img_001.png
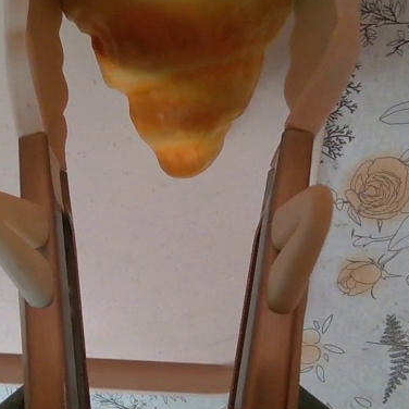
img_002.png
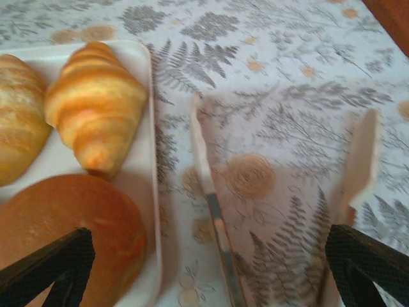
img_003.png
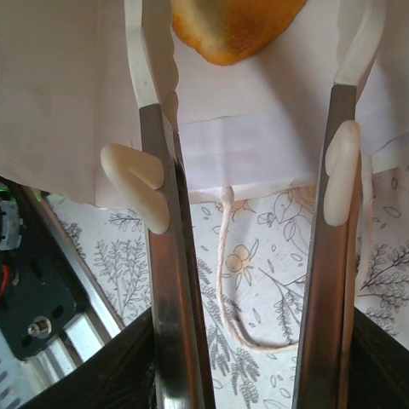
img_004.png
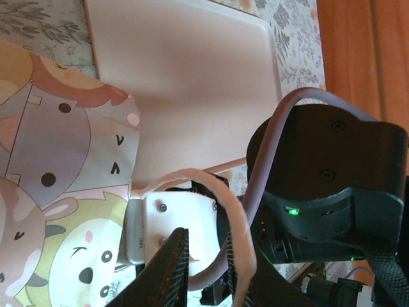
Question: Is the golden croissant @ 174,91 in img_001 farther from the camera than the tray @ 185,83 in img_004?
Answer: Nope

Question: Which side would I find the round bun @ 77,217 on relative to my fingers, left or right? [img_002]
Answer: left

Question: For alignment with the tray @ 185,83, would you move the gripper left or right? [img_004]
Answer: left

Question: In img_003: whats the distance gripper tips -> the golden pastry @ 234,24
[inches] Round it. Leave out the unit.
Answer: 6

